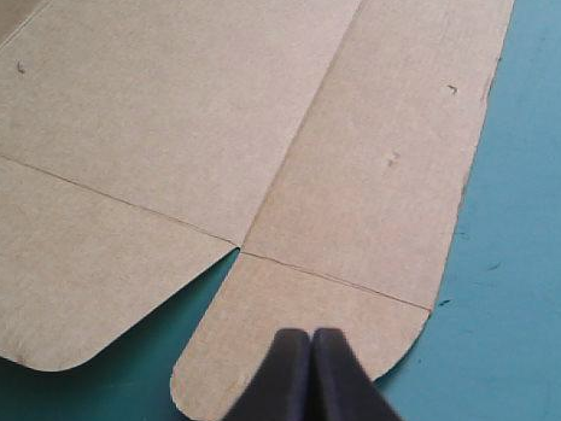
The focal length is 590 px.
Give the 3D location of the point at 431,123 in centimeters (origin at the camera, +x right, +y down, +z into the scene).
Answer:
(8.8, -5.1, 34.5)

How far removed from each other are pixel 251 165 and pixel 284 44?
10.4cm

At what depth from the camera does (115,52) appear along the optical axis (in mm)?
388

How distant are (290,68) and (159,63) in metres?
0.082

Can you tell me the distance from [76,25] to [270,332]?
10.13 inches

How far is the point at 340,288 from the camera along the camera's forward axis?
0.285 metres

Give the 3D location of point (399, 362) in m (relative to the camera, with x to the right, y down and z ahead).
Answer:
(0.053, 0.068, 0.264)

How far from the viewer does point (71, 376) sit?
0.268 metres

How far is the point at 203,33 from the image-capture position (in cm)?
39.7

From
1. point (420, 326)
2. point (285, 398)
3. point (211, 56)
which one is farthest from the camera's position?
point (211, 56)

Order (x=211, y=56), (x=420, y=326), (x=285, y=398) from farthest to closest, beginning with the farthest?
(x=211, y=56)
(x=420, y=326)
(x=285, y=398)

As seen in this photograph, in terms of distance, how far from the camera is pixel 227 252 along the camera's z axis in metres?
0.298

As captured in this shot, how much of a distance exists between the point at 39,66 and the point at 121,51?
5.1 centimetres

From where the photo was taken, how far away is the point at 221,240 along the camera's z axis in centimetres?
30.2

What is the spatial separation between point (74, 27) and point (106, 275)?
197mm

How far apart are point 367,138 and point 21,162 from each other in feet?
0.633

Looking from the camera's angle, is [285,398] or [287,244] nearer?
[285,398]

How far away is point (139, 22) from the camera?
40.5 cm

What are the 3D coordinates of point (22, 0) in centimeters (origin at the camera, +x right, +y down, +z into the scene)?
(-17.3, -14.1, 41.2)

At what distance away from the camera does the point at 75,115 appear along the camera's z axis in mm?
357

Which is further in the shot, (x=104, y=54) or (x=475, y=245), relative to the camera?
(x=104, y=54)

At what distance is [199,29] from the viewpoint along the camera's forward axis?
0.399 metres
